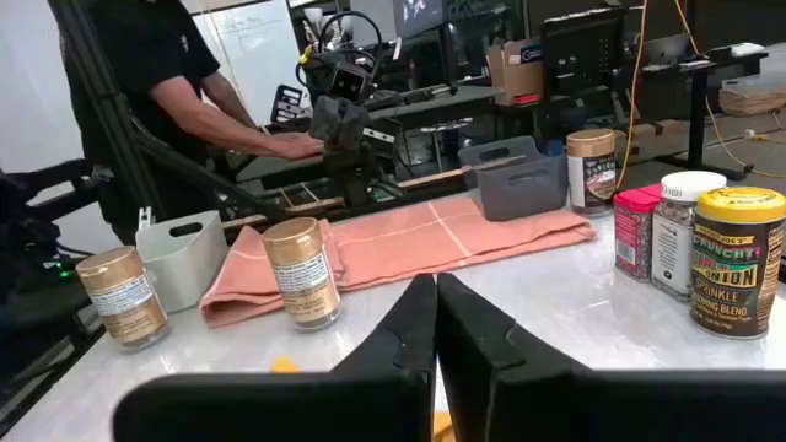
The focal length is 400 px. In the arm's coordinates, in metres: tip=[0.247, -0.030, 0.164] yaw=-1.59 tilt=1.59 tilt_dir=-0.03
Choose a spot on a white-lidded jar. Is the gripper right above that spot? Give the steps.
White-lidded jar: at (683, 184)
Where the gripper would land: below the picture
Gap right in the picture: about 0.218 m
Gap up in the picture: about 0.226 m
Picture right, in the arm's axes = (cos(yaw), sin(yaw)) = (cos(-1.59), sin(-1.59)) = (-0.019, -1.000)
Picture up, in the arm's axes = (-sin(yaw), cos(yaw)) = (1.000, -0.019)
Move = gap right * picture right + gap up * picture up = 0.218 * (-0.019, -1.000) + 0.226 * (1.000, -0.019) = (0.222, -0.222) m
Target = tip + move = (0.247, -0.030) + (0.222, -0.222) = (0.469, -0.252) m
Length of the move = sqrt(0.222^2 + (-0.222)^2) = 0.314 m
Lined up (within 0.02 m)? 0.314 >= 0.02, so no
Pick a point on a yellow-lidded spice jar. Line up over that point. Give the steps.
Yellow-lidded spice jar: at (738, 232)
Where the gripper would land: below the picture
Gap right in the picture: about 0.212 m
Gap up in the picture: about 0.159 m
Picture right, in the arm's axes = (cos(yaw), sin(yaw)) = (cos(-1.59), sin(-1.59)) = (-0.019, -1.000)
Picture up, in the arm's axes = (-sin(yaw), cos(yaw)) = (1.000, -0.019)
Move = gap right * picture right + gap up * picture up = 0.212 * (-0.019, -1.000) + 0.159 * (1.000, -0.019) = (0.155, -0.215) m
Target = tip + move = (0.247, -0.030) + (0.155, -0.215) = (0.402, -0.245) m
Length of the move = sqrt(0.155^2 + (-0.215)^2) = 0.265 m
Lined up to begin with (within 0.02 m)? 0.265 >= 0.02, so no
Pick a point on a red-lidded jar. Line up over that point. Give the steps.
Red-lidded jar: at (636, 201)
Where the gripper would land: below the picture
Gap right in the picture: about 0.199 m
Gap up in the picture: about 0.263 m
Picture right, in the arm's axes = (cos(yaw), sin(yaw)) = (cos(-1.59), sin(-1.59)) = (-0.019, -1.000)
Picture up, in the arm's axes = (-sin(yaw), cos(yaw)) = (1.000, -0.019)
Move = gap right * picture right + gap up * picture up = 0.199 * (-0.019, -1.000) + 0.263 * (1.000, -0.019) = (0.259, -0.204) m
Target = tip + move = (0.247, -0.030) + (0.259, -0.204) = (0.506, -0.234) m
Length of the move = sqrt(0.259^2 + (-0.204)^2) = 0.330 m
Lined up to begin with (within 0.02 m)? 0.330 >= 0.02, so no
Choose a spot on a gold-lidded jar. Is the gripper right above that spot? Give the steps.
Gold-lidded jar: at (292, 240)
Where the gripper would land: below the picture
Gap right in the picture: about -0.130 m
Gap up in the picture: about 0.265 m
Picture right, in the arm's axes = (cos(yaw), sin(yaw)) = (cos(-1.59), sin(-1.59)) = (-0.019, -1.000)
Picture up, in the arm's axes = (-sin(yaw), cos(yaw)) = (1.000, -0.019)
Move = gap right * picture right + gap up * picture up = -0.130 * (-0.019, -1.000) + 0.265 * (1.000, -0.019) = (0.267, 0.125) m
Target = tip + move = (0.247, -0.030) + (0.267, 0.125) = (0.514, 0.095) m
Length of the move = sqrt(0.267^2 + 0.125^2) = 0.295 m
Lined up (within 0.02 m)? 0.295 >= 0.02, so no
